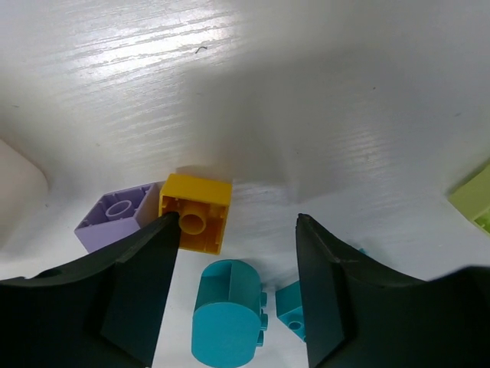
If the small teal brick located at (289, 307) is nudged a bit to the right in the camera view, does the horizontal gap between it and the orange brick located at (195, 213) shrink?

no

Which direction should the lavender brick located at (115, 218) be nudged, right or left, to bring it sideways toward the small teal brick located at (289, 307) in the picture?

right

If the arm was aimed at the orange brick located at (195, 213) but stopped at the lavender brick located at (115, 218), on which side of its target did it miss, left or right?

left

